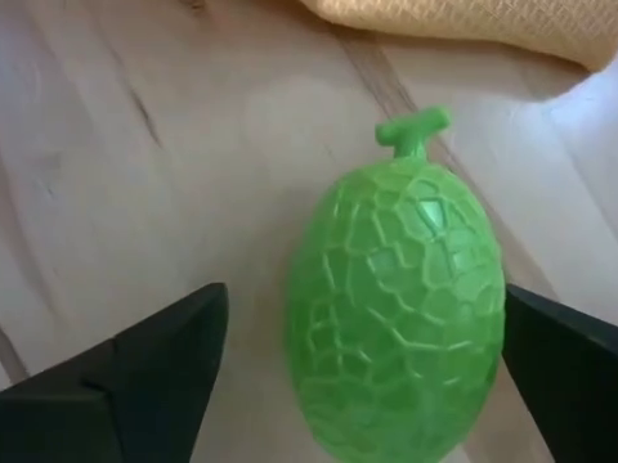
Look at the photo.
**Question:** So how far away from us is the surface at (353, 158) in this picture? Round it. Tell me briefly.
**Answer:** 13 cm, roughly.

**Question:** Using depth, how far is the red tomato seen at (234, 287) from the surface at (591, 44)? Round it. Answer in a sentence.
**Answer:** I don't see the red tomato anywhere in the frame.

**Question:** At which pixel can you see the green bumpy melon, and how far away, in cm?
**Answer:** (397, 302), 8 cm

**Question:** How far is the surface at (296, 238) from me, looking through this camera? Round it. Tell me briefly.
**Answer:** 12 cm, roughly.

